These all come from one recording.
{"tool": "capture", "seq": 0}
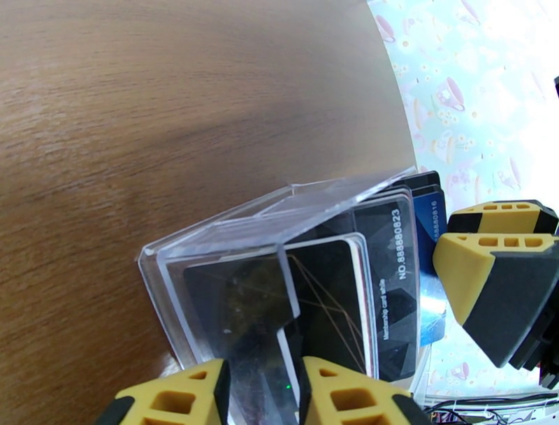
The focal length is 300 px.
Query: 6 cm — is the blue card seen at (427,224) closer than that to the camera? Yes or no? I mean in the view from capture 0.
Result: No.
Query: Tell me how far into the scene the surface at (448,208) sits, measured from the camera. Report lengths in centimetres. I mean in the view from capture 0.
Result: 49.5 cm.
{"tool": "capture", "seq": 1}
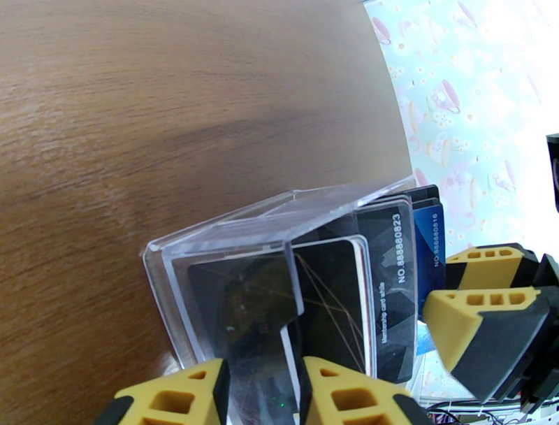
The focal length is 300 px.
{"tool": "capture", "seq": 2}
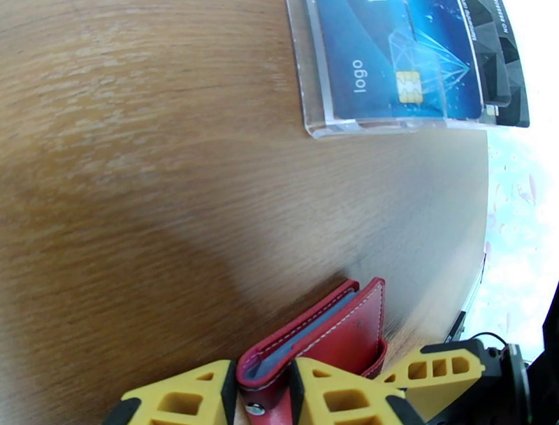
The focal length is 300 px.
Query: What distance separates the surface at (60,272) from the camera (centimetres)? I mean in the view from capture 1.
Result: 6.7 cm.
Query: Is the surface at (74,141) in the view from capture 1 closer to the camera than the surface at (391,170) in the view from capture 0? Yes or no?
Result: Yes.
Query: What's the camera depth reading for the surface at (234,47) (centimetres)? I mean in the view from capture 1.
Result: 13.0 cm.
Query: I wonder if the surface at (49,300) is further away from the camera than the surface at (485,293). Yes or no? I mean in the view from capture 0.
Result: No.
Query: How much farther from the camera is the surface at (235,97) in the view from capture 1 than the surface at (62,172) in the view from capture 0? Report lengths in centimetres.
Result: 5.7 cm.
